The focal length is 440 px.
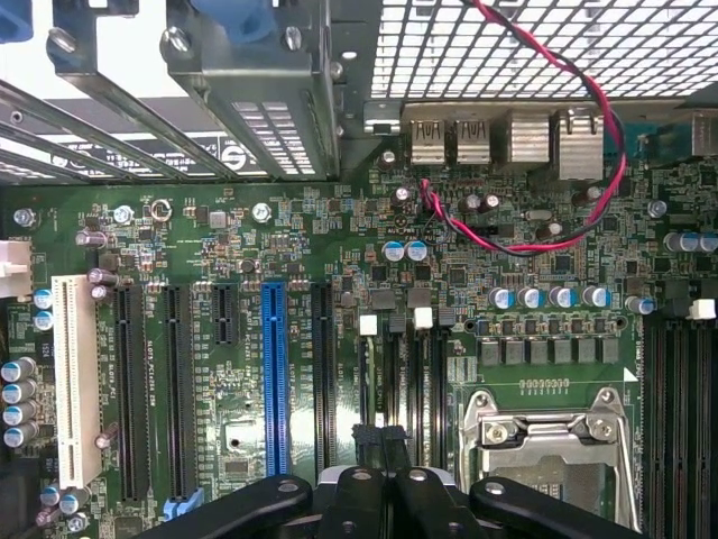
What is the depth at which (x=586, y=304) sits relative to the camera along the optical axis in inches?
7.63

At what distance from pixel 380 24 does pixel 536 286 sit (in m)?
0.133

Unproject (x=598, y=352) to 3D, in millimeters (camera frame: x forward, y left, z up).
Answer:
(191, -105, -34)

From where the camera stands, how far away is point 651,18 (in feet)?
0.332

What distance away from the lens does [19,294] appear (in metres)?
0.182

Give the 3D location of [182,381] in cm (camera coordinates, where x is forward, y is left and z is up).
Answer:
(19.0, 7.6, -4.6)

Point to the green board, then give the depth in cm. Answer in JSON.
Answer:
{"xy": [336, 225], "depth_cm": 19.1}

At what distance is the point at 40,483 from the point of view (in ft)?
0.617

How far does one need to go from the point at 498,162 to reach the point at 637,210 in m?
0.071

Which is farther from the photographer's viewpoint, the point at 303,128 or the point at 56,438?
the point at 56,438

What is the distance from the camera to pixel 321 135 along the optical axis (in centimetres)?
12.4

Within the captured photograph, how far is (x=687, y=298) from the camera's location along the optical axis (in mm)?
178

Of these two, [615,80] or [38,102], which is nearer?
[38,102]

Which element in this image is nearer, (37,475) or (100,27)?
(100,27)

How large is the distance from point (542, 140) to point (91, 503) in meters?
0.241

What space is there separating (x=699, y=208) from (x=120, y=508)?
0.289 metres

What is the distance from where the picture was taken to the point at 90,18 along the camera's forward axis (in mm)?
79

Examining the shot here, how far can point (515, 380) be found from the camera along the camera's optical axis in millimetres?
194
